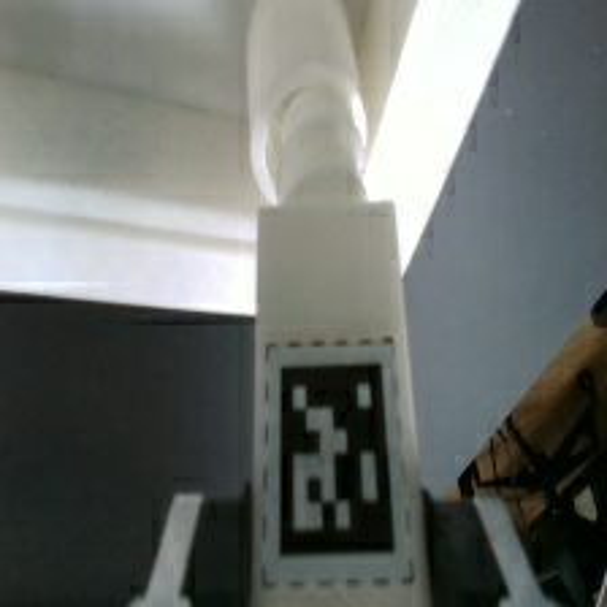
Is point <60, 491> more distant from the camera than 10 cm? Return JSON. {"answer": true}
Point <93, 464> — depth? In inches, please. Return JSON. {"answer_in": 10.4}
